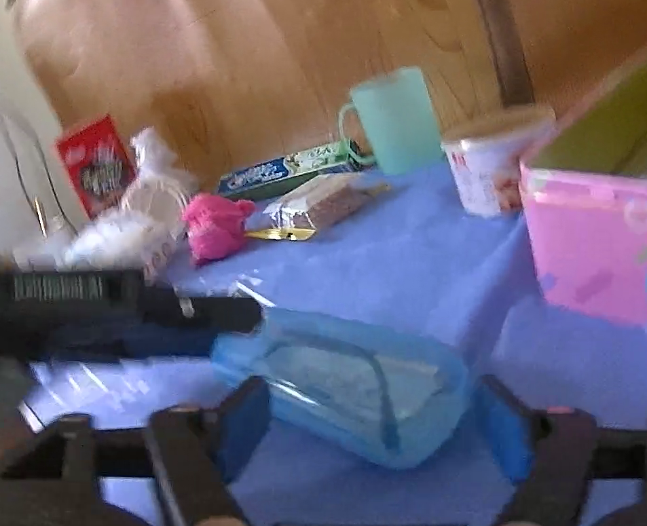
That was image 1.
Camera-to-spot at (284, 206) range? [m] 0.438
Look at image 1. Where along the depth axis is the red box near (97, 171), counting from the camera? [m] 0.638
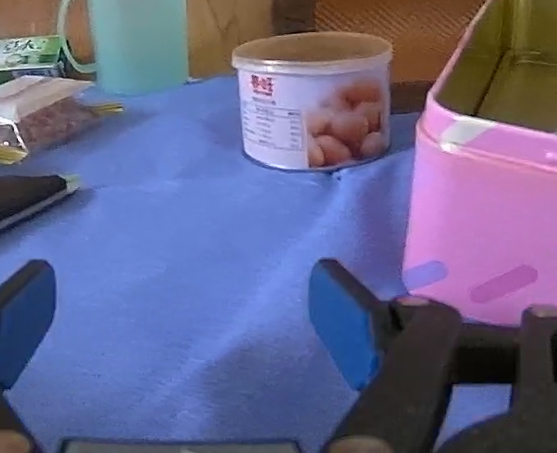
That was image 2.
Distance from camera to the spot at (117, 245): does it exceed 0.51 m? nope
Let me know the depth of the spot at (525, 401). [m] 0.070
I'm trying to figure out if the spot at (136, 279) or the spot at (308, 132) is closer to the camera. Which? spot at (136, 279)
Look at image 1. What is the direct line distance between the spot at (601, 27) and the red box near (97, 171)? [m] 0.643
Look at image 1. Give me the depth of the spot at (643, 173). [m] 0.275
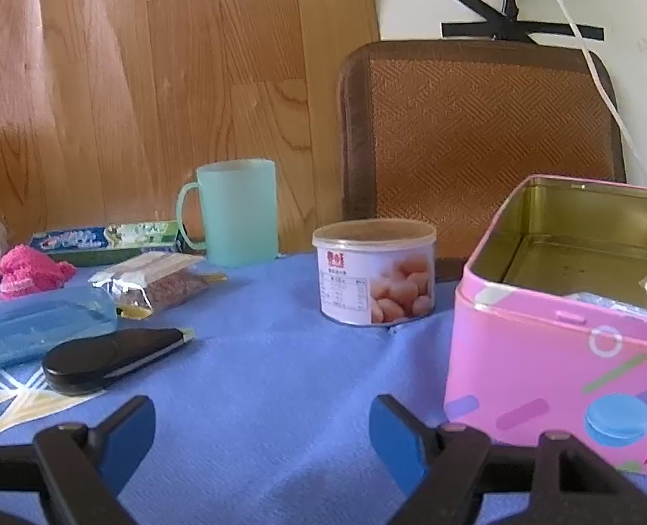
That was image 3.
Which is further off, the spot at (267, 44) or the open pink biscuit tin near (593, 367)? spot at (267, 44)
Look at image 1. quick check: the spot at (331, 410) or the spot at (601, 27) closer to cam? spot at (331, 410)
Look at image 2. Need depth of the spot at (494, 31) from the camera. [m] 0.356
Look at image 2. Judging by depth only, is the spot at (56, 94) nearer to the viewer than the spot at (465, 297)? nope
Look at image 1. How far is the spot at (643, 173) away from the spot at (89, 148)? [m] 0.637
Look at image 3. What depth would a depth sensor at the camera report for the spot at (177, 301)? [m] 0.355
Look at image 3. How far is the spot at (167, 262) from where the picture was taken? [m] 0.361
